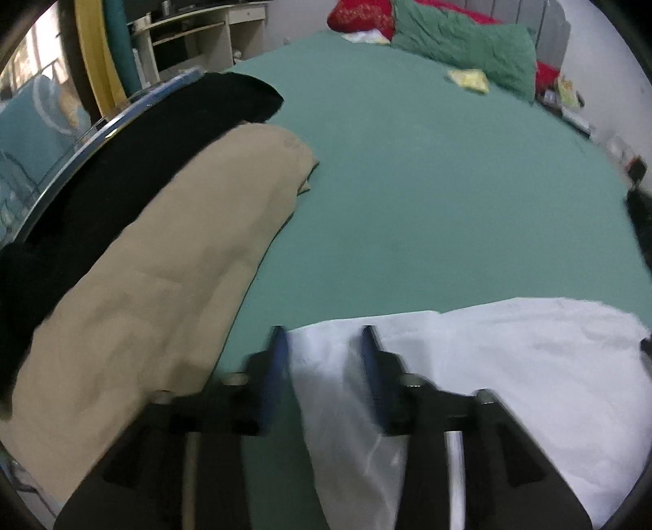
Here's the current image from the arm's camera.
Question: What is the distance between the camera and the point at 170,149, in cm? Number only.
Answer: 11.9

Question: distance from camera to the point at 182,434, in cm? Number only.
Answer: 5.8

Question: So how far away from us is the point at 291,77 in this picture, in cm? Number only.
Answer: 38.3

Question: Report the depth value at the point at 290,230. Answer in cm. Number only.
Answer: 18.4

